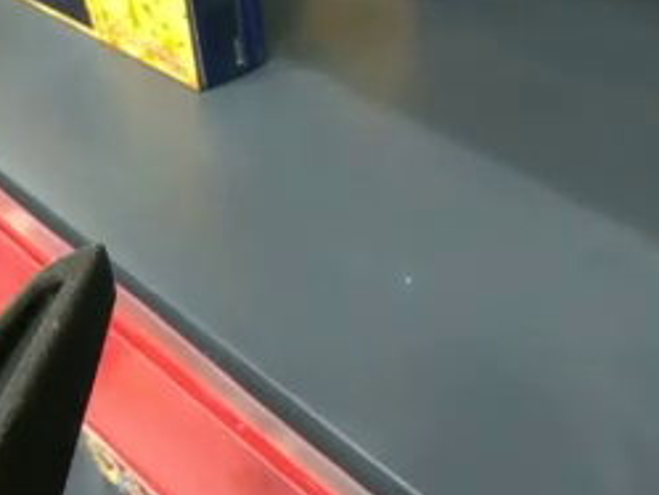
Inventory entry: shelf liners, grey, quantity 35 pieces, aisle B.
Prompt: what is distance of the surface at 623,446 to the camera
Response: 0.188 metres

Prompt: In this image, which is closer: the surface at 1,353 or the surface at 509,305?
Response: the surface at 1,353

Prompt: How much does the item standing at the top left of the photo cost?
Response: The photo doesn't show a price, so I can't tell.

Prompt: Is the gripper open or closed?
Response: I can't tell, because only one dark finger of the gripper is in view.

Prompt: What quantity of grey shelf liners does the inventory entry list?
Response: The entry lists 35 pieces.

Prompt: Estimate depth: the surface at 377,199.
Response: 0.269 metres

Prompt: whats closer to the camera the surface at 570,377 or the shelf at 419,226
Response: the surface at 570,377

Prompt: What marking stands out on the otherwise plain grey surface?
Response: There is a tiny pale speck on it.

